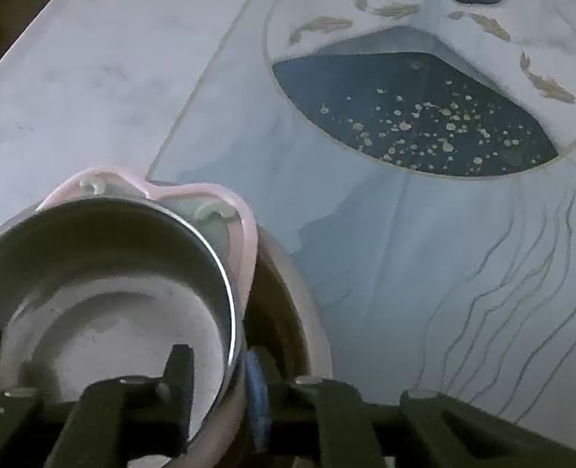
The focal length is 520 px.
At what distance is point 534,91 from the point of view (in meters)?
0.32

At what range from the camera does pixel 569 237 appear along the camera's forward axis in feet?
0.88

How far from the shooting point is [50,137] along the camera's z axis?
0.33 metres

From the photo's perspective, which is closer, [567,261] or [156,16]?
[567,261]

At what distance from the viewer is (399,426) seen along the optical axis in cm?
8.5

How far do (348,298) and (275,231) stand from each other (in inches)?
2.16

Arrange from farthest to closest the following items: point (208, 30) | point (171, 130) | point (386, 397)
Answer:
point (208, 30)
point (171, 130)
point (386, 397)

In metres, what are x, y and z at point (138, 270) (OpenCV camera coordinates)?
(-0.058, 0.014, 0.197)

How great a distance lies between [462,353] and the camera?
0.24 metres

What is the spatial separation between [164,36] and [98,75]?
0.06 metres

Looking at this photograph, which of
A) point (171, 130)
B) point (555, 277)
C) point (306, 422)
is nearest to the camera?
point (306, 422)

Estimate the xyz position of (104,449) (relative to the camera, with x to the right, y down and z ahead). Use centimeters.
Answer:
(-2.6, 3.1, 6.8)

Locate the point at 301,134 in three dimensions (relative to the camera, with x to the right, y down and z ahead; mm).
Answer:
(9, -60, 313)

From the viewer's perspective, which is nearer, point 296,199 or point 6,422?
point 6,422

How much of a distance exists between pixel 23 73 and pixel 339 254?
0.29 m

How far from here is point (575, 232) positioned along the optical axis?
0.27 m

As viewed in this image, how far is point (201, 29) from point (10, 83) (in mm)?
162

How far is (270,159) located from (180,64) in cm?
11.2

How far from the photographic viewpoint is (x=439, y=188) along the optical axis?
0.29 meters

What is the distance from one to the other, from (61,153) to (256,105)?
0.13 m

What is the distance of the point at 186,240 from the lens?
18.2 centimetres

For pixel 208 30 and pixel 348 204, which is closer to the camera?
pixel 348 204

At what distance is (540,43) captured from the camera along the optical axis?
1.132 ft
